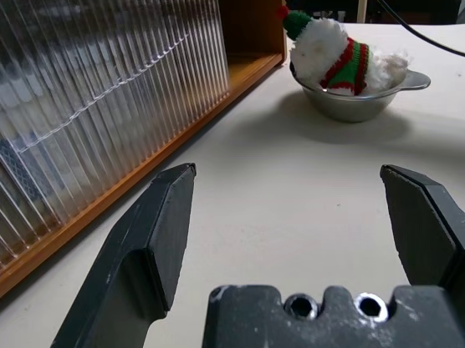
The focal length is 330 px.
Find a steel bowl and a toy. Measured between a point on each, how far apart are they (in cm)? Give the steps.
Steel bowl: at (350, 109), depth ≈ 34.1 cm
Toy: at (328, 58), depth ≈ 34.5 cm
Gap in the image plane ≈ 5.9 cm
Depth gap = 34.5 - 34.1 = 0.4 cm
Straight-line distance = sqrt(gap in the image plane^2 + depth gap^2) = sqrt(5.9^2 + 0.4^2) = 5.9 cm
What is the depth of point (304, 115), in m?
0.377
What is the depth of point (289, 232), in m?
0.239
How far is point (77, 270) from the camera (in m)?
0.220
